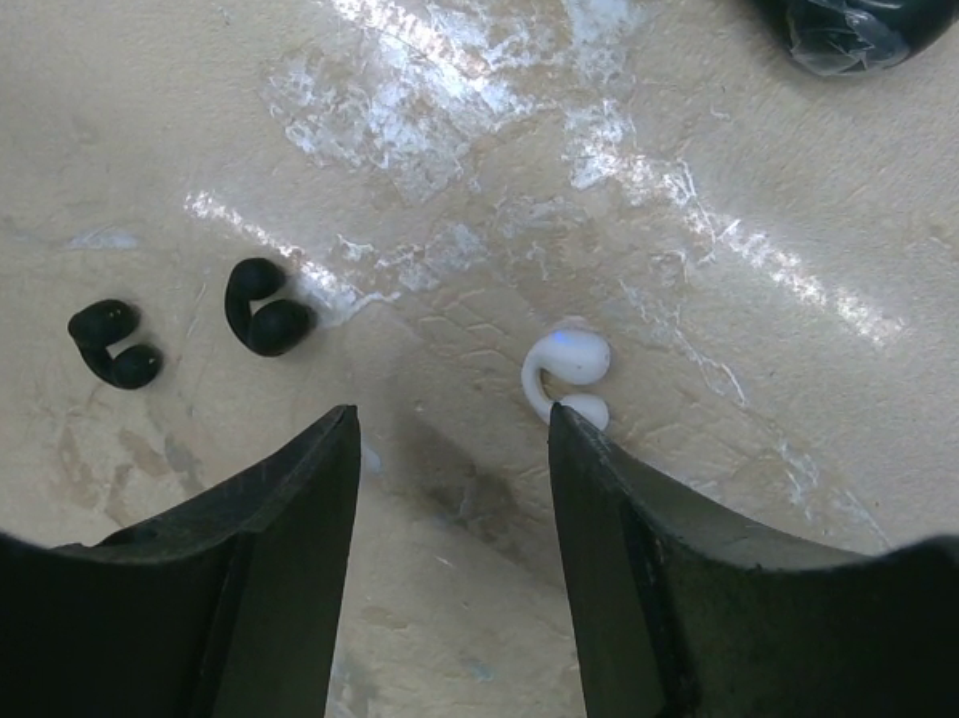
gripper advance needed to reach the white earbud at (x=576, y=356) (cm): 2
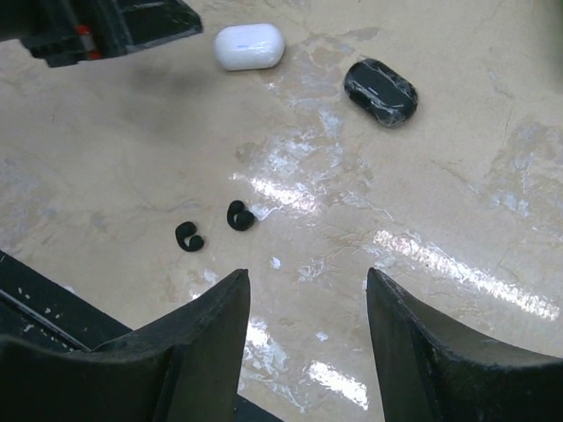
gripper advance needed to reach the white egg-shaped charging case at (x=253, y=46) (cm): 26
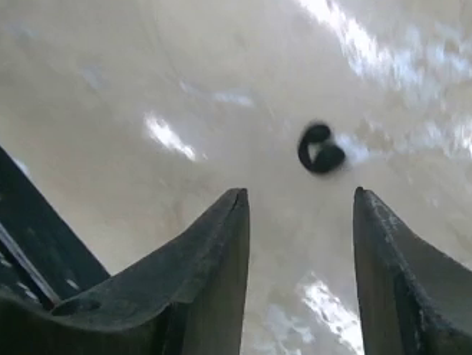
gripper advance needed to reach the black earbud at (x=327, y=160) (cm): 9
